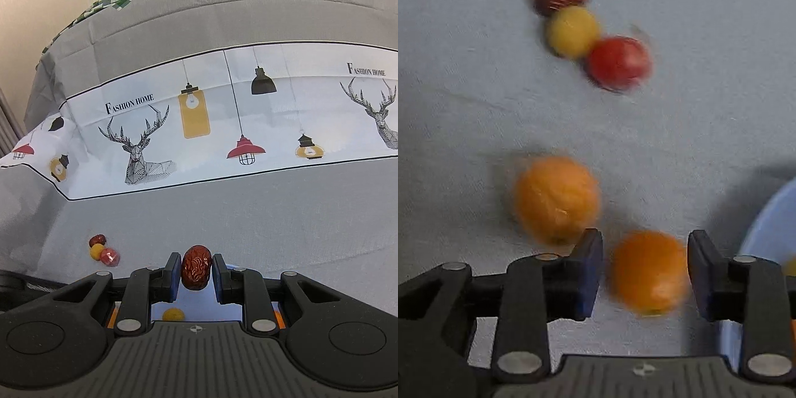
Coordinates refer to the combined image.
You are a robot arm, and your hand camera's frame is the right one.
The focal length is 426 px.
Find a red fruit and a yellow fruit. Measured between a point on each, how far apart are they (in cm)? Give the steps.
Red fruit: at (619, 63), depth ~ 21.3 cm
Yellow fruit: at (573, 30), depth ~ 21.2 cm
Difference across the image ~ 3.0 cm
Depth difference = 21.3 - 21.2 = 0.1 cm
Distance = sqrt(difference across the image**2 + depth difference**2) = sqrt(3.0**2 + 0.1**2) = 3.0 cm
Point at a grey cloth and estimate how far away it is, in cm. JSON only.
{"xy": [775, 75], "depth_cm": 28.6}
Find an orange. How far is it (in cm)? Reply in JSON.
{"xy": [650, 272], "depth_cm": 16.9}
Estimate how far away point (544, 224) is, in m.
0.167
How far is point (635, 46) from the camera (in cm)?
21.6
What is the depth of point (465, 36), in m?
0.207
